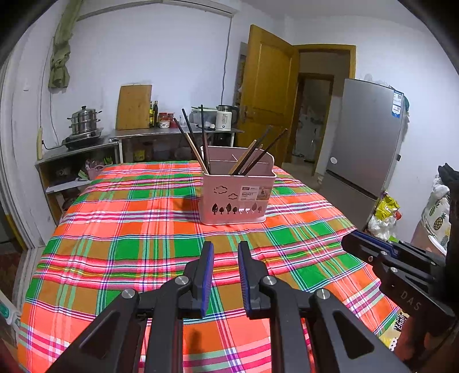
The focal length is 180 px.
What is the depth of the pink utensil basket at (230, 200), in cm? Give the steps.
Actual span ≈ 14.1 cm
Edges: (202, 183), (271, 192)
Span in pixels = √((271 − 202)² + (192 − 183)²) = 70 px
Distance from the camera = focal length × actual span / span in pixels = 180 × 14.1 / 70 = 36.3 cm
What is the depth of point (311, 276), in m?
0.26
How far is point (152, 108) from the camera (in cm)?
142.5
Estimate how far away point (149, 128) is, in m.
1.41
